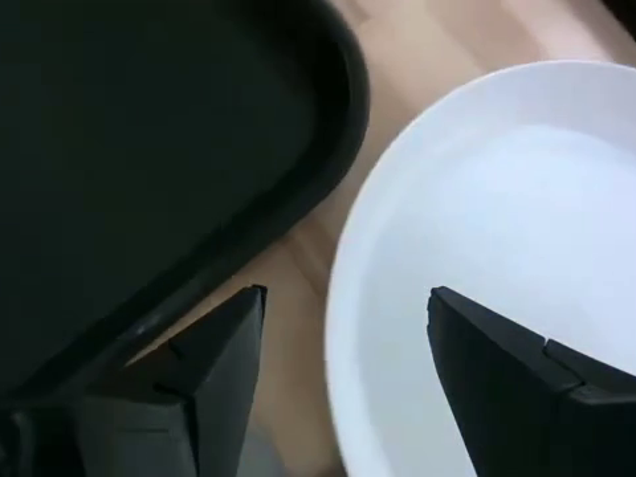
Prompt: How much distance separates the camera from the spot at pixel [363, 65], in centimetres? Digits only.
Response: 19.2

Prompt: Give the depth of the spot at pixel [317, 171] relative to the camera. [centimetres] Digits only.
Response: 18.8

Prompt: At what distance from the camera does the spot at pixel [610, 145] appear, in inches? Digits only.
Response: 8.7

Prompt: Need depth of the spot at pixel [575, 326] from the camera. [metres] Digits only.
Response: 0.203

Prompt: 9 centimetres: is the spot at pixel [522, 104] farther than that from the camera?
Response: yes

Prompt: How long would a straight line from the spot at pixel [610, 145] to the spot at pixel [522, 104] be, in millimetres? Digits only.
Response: 55

